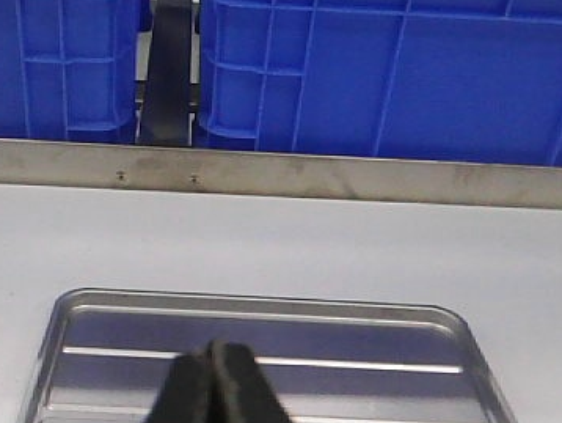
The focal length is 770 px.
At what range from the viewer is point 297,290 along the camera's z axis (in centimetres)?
46.7

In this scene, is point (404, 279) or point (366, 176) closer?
point (404, 279)

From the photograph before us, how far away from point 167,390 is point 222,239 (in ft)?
1.36

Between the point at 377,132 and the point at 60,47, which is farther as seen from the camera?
the point at 377,132

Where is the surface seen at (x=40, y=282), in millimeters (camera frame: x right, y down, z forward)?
(-144, 42, 450)

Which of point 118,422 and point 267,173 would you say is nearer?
point 118,422

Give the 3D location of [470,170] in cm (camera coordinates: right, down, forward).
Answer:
(13.2, -2.9, 55.7)

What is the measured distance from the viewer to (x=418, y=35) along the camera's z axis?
50.7cm

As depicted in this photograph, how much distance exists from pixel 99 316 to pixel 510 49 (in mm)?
313

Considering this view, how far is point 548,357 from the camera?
43.7 centimetres

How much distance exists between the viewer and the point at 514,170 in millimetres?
560

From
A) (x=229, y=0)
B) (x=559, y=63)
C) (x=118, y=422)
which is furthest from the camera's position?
(x=559, y=63)

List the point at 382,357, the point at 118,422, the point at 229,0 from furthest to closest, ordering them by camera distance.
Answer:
1. the point at 229,0
2. the point at 382,357
3. the point at 118,422

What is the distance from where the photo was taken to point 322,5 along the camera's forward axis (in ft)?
1.61

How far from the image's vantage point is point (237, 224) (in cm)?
53.1

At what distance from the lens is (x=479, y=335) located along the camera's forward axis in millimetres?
447

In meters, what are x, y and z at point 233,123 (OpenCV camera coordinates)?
(-0.034, -0.062, 0.536)

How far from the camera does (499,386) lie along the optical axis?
0.41m

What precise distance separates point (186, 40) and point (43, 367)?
0.38 meters

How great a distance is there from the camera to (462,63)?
0.52 metres

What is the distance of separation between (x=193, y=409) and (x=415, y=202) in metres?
0.49

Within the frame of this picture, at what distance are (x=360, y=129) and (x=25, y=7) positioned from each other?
24.0cm

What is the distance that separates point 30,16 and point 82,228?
0.14 m
